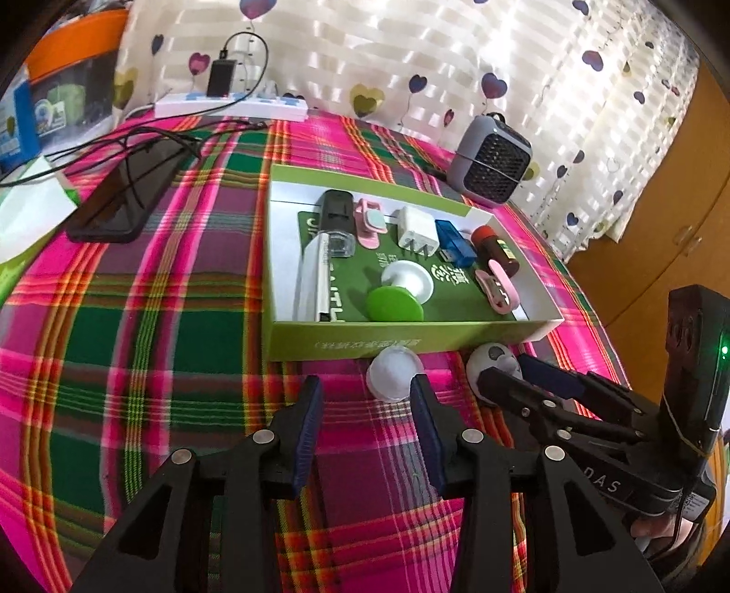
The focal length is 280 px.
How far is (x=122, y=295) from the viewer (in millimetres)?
119

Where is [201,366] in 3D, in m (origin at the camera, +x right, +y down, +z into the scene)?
(-0.079, 0.027, 0.119)

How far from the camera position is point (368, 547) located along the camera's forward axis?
9.3 cm

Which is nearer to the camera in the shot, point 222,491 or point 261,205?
point 222,491

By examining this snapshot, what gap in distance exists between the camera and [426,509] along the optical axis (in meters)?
0.113

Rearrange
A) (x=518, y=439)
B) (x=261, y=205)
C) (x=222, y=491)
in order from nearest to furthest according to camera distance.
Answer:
(x=222, y=491), (x=518, y=439), (x=261, y=205)

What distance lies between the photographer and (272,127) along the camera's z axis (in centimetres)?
31.7

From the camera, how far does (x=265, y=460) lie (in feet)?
0.226

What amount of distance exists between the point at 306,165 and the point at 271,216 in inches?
4.33

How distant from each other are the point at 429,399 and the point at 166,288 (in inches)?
5.91

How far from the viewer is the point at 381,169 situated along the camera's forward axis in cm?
32.2

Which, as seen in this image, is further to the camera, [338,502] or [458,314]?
[458,314]

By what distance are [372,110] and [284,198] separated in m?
0.404

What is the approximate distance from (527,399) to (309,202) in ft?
0.694

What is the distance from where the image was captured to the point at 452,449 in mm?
73

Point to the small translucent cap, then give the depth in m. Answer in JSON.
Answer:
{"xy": [395, 373], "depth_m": 0.138}

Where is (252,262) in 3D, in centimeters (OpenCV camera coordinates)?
(-7.1, -3.0, 16.7)

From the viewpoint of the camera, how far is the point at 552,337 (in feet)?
0.794
